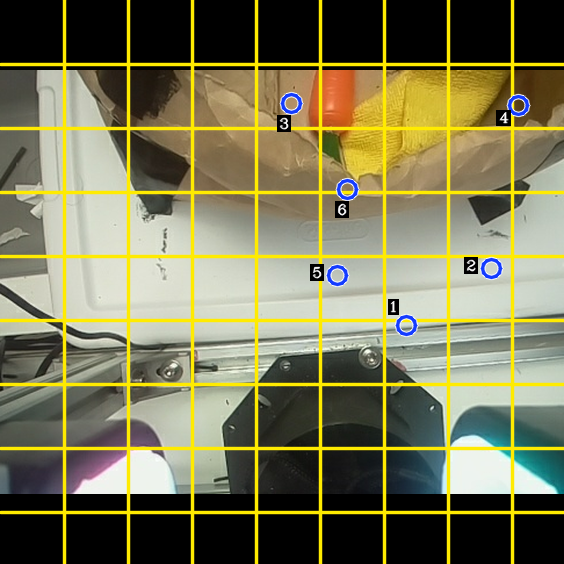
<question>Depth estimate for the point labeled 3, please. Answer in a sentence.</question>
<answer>The distance from the camera to the point labeled 3 comes out to 28.2 centimeters.</answer>
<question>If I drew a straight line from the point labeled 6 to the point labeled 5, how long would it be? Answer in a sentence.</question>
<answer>The distance from the point labeled 6 to the point labeled 5 is 12.2 centimeters.</answer>
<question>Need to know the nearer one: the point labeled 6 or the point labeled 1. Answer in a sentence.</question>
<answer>Comparing how far the point labeled 6 and the point labeled 1 are from the camera, the nearer is the point labeled 6.</answer>
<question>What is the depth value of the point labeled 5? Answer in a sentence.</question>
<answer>The photo places the point labeled 5 at a depth of 29.4 centimeters.</answer>
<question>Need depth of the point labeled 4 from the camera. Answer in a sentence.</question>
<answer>The camera sees the point labeled 4 at a depth of 26.7 centimeters.</answer>
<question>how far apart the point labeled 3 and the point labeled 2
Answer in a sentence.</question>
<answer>In the real scene, the point labeled 3 and the point labeled 2 are separated by 19.4 centimeters, point to point.</answer>
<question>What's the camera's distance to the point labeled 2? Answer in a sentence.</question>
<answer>In camera coordinates, the point labeled 2 has a depth of 28.6 centimeters.</answer>
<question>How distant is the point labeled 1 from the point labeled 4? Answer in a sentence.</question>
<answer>The direct distance between the point labeled 4 and the point labeled 1 works out to 17.9 centimeters.</answer>
